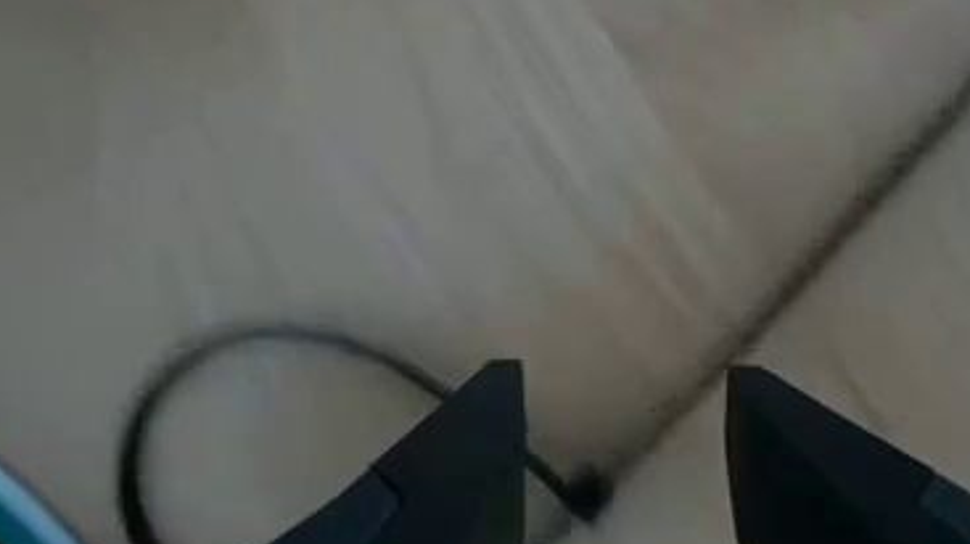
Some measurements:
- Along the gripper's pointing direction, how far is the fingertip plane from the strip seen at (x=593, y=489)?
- about 1.9 cm
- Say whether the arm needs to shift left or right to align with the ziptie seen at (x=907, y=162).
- right
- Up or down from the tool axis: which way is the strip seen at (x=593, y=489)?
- down
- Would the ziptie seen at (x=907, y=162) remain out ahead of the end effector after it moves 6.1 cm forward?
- no
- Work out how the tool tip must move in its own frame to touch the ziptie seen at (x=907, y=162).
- right by 4.6 cm, up by 2.4 cm, forward by 2.9 cm
